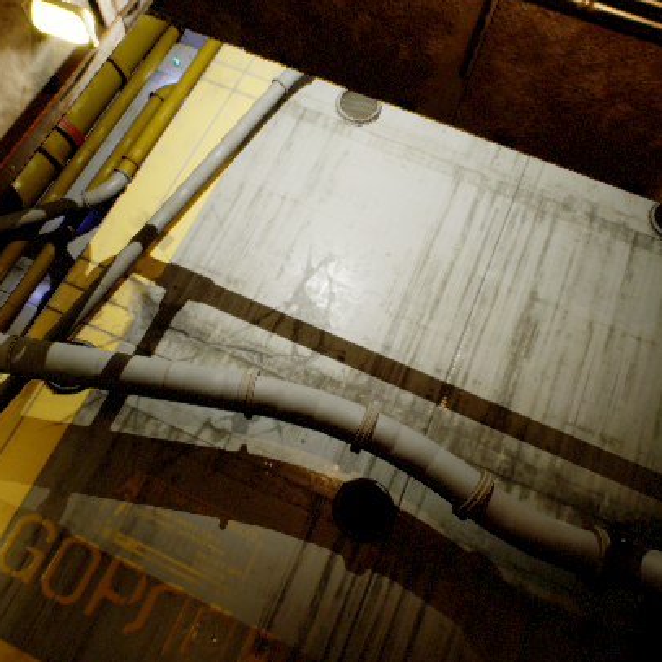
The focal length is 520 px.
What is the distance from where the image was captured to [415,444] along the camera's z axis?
20.3 feet

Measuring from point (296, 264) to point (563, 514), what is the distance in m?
5.28

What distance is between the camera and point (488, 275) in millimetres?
8450

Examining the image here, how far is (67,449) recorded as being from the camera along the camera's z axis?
23.1 feet

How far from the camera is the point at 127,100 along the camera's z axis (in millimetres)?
9403

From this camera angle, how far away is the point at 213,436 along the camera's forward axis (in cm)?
725

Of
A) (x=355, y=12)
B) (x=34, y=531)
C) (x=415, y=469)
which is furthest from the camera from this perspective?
(x=34, y=531)

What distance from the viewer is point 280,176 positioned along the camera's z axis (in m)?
8.89

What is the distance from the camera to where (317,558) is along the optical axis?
22.2 feet

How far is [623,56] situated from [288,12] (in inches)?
97.6

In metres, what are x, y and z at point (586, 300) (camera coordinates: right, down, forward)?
(3.99, -0.48, 8.40)

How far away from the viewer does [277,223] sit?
8.55 m

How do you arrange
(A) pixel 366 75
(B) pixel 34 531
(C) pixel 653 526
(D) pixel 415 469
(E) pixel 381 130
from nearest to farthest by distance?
1. (A) pixel 366 75
2. (D) pixel 415 469
3. (B) pixel 34 531
4. (C) pixel 653 526
5. (E) pixel 381 130

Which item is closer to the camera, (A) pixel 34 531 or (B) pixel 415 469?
(B) pixel 415 469

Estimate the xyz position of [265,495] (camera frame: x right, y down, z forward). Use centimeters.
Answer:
(-90, 225, 701)

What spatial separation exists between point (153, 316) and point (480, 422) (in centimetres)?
511

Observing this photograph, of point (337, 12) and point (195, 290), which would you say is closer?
point (337, 12)

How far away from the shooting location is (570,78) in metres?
3.84

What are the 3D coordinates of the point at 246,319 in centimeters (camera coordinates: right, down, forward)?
(-131, -17, 792)

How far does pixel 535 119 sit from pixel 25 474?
24.1 feet

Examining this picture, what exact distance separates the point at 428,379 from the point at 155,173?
18.6 feet

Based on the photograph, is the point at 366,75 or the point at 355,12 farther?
the point at 366,75

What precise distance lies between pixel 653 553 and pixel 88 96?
1072cm
